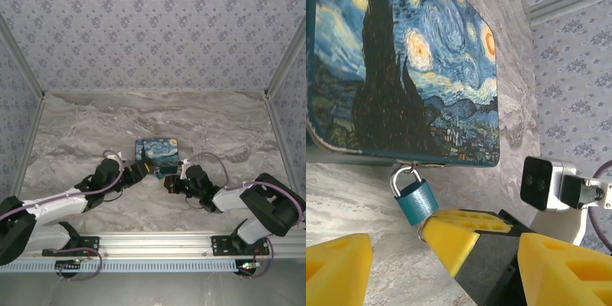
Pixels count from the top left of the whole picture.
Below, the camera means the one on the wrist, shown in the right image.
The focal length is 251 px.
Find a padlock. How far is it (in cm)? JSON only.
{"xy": [416, 201], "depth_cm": 16.9}
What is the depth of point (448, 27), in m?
0.166
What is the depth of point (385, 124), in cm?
11.4
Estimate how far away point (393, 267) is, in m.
0.209
